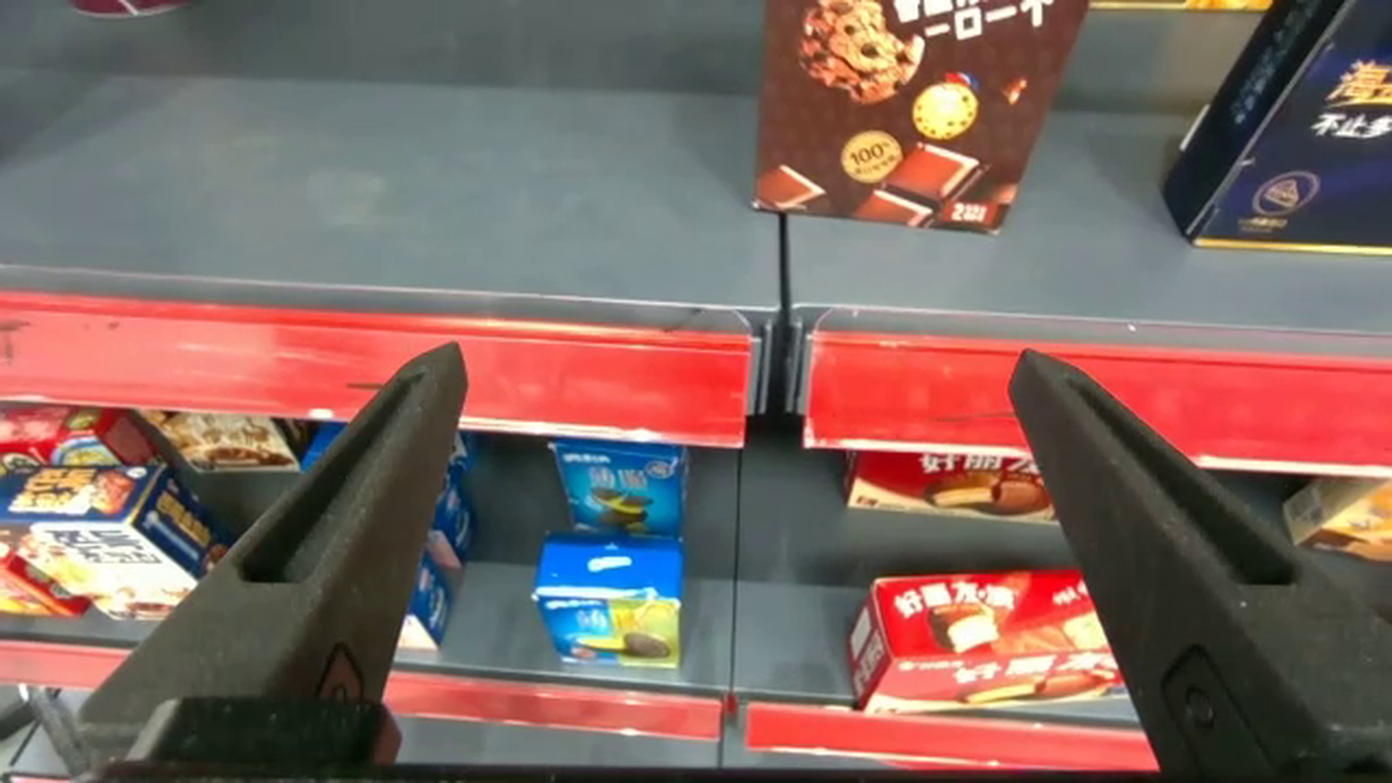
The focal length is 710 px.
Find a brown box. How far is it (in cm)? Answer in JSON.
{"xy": [910, 83], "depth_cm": 21.6}
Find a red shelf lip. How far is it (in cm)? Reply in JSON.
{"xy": [568, 379], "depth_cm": 24.0}
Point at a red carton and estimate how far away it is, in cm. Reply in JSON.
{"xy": [968, 640], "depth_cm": 45.9}
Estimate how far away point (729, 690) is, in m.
0.547
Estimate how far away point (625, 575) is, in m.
0.470
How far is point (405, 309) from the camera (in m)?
0.243
